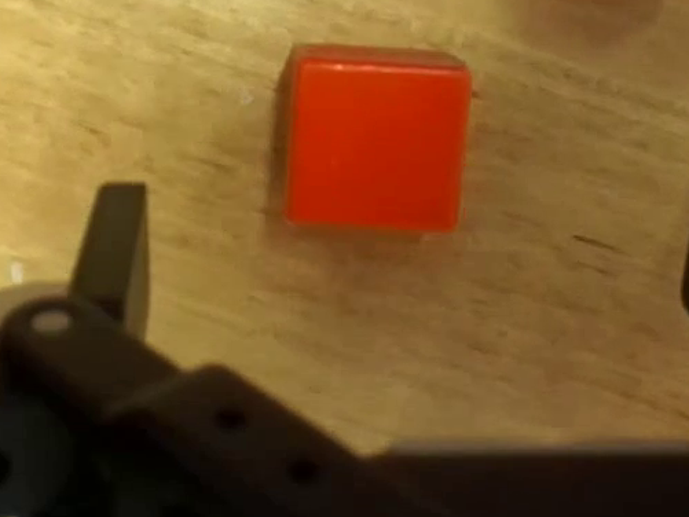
Question: Please report the distance between the lens and the block at x=374, y=98. No need to be exact.
Answer: 21 cm

Question: I need the width of the block at x=374, y=98. No need to be exact.
Answer: 4 cm

